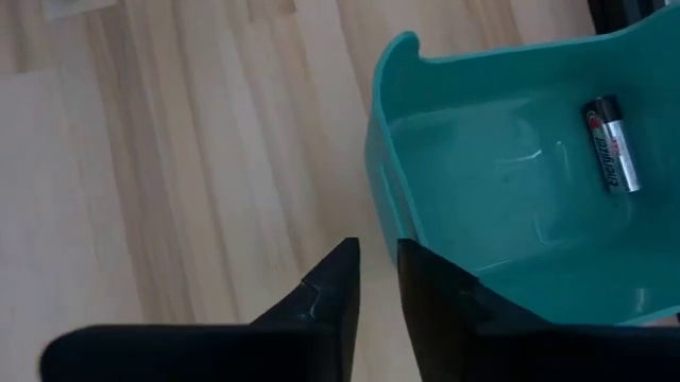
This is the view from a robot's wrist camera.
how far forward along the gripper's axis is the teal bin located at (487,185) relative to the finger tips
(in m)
0.073 m.
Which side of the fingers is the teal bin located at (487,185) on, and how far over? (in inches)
Right 2.5 in.
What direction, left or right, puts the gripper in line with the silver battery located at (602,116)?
Right.
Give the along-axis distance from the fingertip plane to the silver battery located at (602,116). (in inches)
3.0 in.
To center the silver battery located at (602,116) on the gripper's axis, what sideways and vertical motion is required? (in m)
Right 0.118 m; up 0.032 m.
